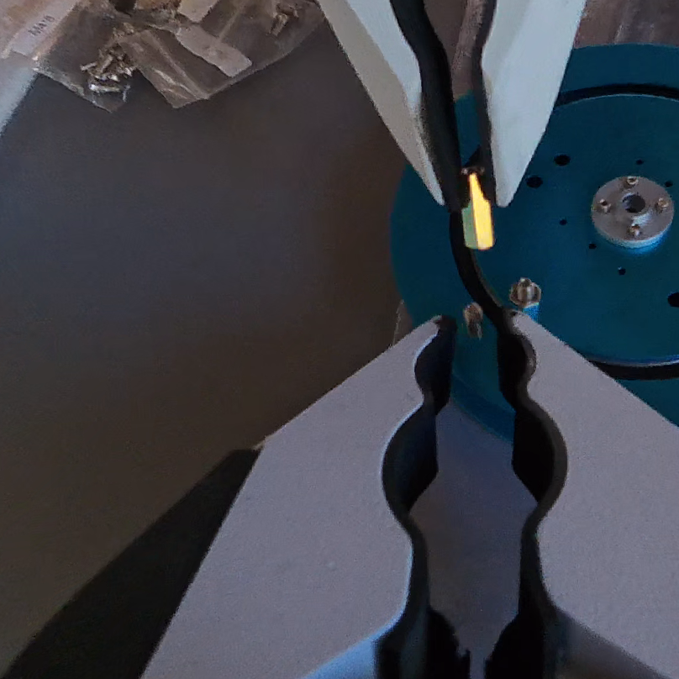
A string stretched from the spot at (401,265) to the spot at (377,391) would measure 6.8 cm.
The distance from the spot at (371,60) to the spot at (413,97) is 1.0 cm.
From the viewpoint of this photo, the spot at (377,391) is 10.8 cm away.
